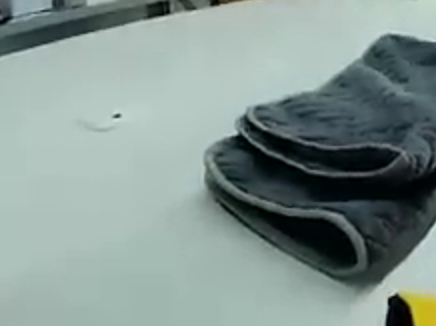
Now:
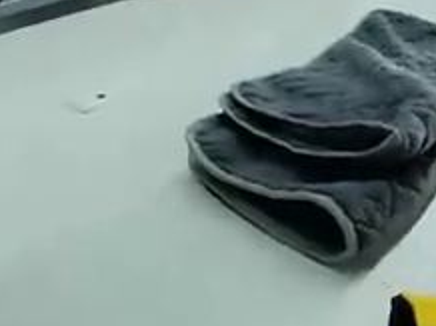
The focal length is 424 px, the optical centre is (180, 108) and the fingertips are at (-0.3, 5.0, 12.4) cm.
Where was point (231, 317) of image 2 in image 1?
out of view
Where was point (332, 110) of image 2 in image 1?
[343, 133]
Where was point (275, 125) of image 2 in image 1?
[288, 147]
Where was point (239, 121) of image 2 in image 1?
[254, 143]
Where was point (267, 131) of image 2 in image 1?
[281, 152]
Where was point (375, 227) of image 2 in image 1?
[383, 242]
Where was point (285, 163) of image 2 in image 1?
[296, 182]
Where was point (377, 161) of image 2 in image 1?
[385, 181]
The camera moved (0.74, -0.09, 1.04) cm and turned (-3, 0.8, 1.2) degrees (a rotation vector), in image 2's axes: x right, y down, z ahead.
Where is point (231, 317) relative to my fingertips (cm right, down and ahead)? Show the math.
Same point in image 1: out of view, so can't triangulate
Depth ≈ 18.0 cm
Right of the camera ≈ 2.4 cm
Down from the camera ≈ 9.7 cm
Offset = (right, down, depth) − fingertips = (2.4, 9.7, 18.0) − (-0.3, 5.0, 12.4) = (2.7, 4.7, 5.6) cm
Would the fingertips close on that exact spot? no
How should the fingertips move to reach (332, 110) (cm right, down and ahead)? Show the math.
Same point in image 1: (343, 133)
Lens distortion: too large to triangulate
Depth ≈ 28.6 cm
Right of the camera ≈ 10.8 cm
Down from the camera ≈ 0.1 cm
Offset = (right, down, depth) − fingertips = (10.8, 0.1, 28.6) − (-0.3, 5.0, 12.4) = (11.1, -4.9, 16.2) cm
Would the fingertips close on that exact spot? no
